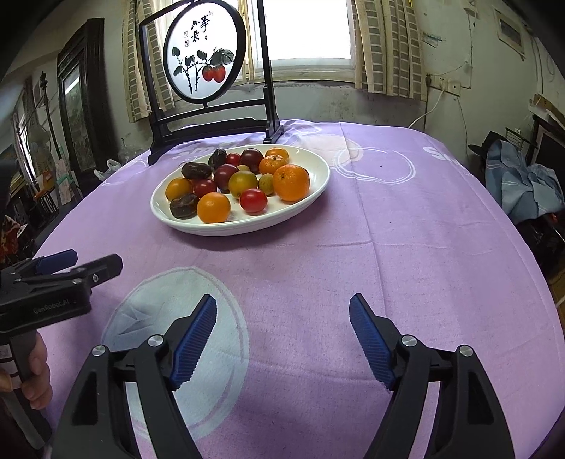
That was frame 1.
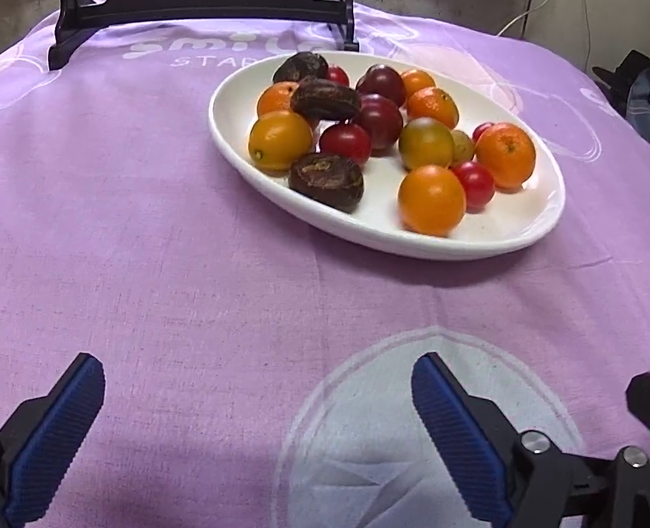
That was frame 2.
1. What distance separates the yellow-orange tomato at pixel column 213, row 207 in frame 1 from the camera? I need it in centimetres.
22.5
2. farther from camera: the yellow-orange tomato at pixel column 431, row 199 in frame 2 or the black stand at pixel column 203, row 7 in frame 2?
black stand
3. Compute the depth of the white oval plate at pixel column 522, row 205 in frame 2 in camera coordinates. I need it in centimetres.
26.0
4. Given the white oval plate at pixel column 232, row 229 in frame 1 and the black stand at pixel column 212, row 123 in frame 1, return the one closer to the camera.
white oval plate
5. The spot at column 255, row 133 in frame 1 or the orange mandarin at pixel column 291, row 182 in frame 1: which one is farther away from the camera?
spot at column 255, row 133 in frame 1
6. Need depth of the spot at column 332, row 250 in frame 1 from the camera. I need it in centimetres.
21.5
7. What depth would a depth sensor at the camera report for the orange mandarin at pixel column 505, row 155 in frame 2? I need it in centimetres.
24.9
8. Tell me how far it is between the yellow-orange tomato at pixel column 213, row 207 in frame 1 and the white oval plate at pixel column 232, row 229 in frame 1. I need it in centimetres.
4.1
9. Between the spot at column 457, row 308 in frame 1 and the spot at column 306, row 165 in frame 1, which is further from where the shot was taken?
spot at column 306, row 165 in frame 1
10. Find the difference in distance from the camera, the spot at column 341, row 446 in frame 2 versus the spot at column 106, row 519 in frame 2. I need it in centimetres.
3.9
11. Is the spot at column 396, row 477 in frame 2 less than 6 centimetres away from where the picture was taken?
no
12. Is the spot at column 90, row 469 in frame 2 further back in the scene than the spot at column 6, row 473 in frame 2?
yes
